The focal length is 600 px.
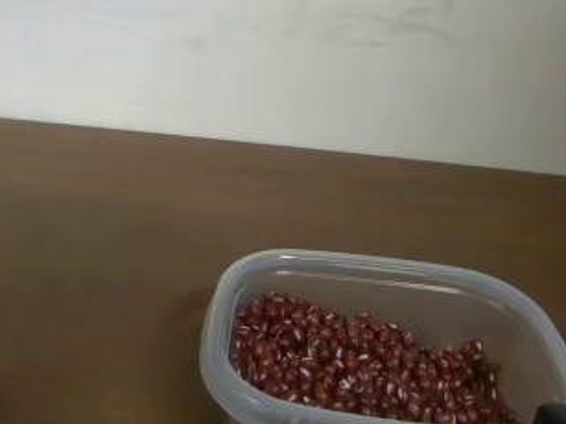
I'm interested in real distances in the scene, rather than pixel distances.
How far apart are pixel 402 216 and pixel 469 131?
0.15 meters

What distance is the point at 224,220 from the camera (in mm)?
486

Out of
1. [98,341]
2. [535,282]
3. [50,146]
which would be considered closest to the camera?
[98,341]

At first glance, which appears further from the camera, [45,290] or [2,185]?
[2,185]

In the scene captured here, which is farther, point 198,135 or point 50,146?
point 198,135

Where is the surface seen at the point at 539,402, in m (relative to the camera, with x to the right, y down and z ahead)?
(0.114, 0.085, 0.275)

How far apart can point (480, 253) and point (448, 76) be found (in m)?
0.19

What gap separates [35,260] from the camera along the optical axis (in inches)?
16.08

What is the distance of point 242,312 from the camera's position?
0.29 metres

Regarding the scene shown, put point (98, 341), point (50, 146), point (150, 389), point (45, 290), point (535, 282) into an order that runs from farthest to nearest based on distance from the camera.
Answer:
point (50, 146) → point (535, 282) → point (45, 290) → point (98, 341) → point (150, 389)

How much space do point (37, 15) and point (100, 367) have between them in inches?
15.38

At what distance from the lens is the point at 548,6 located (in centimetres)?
55.7

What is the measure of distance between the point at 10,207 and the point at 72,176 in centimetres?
7.2

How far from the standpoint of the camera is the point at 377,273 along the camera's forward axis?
319 mm

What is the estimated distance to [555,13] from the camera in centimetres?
56.0

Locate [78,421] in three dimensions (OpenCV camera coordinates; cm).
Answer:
(-10.4, 10.6, 29.7)

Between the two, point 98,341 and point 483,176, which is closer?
point 98,341

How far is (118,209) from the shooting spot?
484 mm

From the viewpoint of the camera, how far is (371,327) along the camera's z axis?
314 millimetres

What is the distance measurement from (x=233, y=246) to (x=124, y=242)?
82 millimetres

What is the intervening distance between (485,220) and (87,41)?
41.1 cm

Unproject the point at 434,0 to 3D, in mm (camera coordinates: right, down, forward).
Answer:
(138, -194, 557)

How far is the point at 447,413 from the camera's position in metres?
0.28
